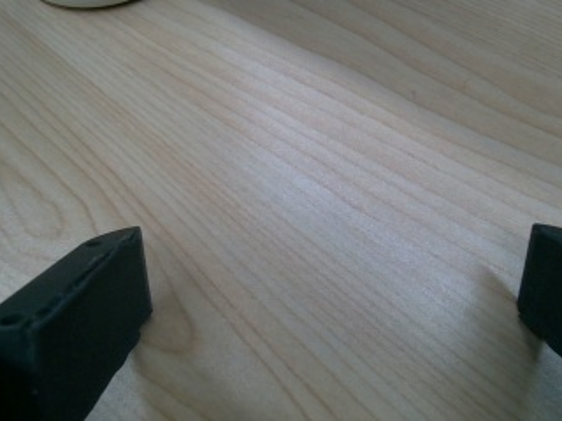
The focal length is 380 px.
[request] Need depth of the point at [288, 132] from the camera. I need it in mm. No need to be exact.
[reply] The point at [288, 132] sits about 121 mm away.
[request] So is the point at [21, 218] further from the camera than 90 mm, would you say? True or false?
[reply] true
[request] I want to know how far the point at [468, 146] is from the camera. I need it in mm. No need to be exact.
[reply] About 116 mm from the camera.
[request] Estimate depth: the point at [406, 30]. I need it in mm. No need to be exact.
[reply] Roughly 140 mm from the viewpoint.
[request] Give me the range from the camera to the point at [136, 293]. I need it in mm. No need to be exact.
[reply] It's about 78 mm away.
